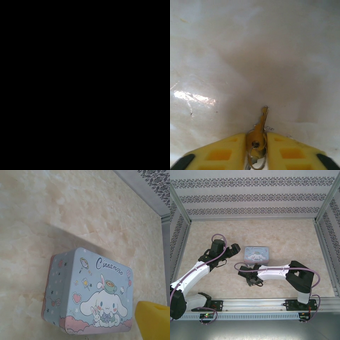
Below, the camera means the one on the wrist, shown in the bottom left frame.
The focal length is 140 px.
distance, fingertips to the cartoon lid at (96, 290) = 0.148 m
